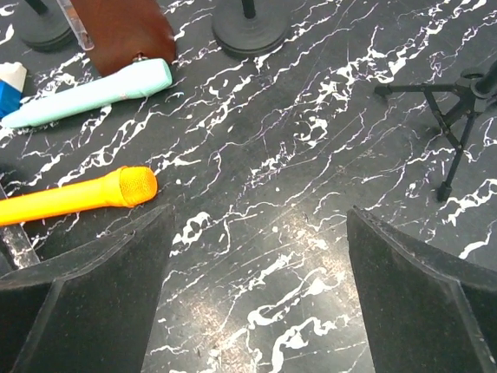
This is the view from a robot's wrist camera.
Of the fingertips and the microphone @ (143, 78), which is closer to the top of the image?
the microphone @ (143, 78)

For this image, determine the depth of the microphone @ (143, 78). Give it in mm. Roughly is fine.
437 mm

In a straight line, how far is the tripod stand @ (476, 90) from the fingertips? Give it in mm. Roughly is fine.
298 mm

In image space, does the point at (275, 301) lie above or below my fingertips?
below

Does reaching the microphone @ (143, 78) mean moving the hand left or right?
left

